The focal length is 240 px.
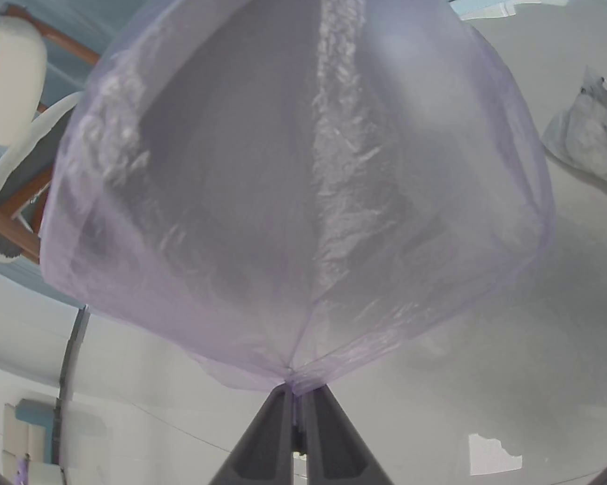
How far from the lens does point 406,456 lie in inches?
5.61

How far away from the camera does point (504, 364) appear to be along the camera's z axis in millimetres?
135

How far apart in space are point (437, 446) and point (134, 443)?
0.695 metres

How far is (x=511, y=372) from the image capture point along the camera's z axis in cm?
12.9

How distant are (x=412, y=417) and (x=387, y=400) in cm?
2.6

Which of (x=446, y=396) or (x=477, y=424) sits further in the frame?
(x=446, y=396)

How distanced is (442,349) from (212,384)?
1.093 ft

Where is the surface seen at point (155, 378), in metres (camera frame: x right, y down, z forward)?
(-0.350, 0.314, 0.464)

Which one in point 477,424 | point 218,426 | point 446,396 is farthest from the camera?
point 218,426

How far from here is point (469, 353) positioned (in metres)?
0.157

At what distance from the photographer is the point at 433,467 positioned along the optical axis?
0.412 ft

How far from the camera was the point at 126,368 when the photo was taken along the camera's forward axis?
0.559 m

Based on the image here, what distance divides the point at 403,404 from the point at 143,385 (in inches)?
25.11

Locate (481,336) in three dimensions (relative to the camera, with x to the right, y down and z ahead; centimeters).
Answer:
(14.3, 7.2, 15.8)

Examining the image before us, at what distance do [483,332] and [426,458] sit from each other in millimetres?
110

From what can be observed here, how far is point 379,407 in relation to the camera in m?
0.179

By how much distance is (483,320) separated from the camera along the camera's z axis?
162mm

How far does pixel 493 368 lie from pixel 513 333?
31mm

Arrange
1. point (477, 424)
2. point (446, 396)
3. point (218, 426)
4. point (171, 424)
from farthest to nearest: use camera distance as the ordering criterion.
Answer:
1. point (171, 424)
2. point (218, 426)
3. point (446, 396)
4. point (477, 424)

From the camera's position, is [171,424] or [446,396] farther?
[171,424]

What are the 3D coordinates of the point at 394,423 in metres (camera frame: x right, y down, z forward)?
(0.078, 0.150, 0.164)

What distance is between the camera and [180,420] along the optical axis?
0.344 meters

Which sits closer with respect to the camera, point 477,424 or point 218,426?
point 477,424
